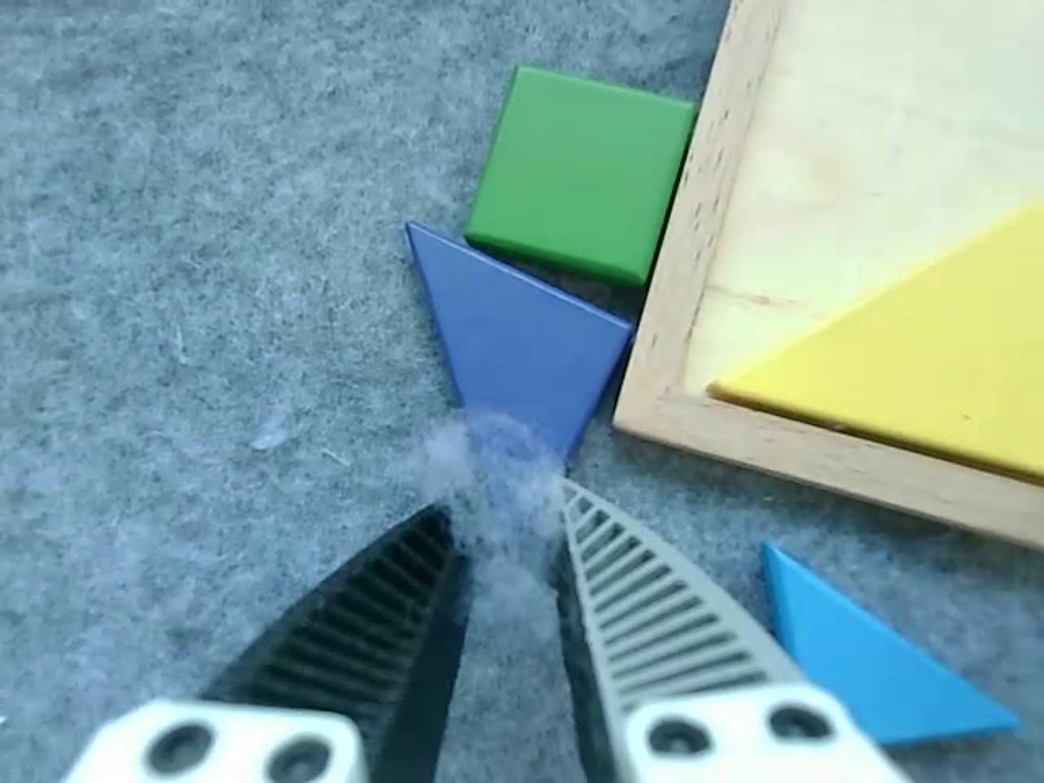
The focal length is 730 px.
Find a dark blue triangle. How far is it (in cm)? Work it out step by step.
Position in the image: (519, 335)
Endpoints: (461, 403), (523, 273)
Apparent span = √((523 − 461)² + (403 − 273)²) = 144 px
Actual span ≈ 2.6 cm
Distance = focal length × actual span / apparent span = 730 × 2.6 / 144 = 13.2 cm
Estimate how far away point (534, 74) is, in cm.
13.6
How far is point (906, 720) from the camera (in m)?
0.115
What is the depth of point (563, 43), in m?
0.147
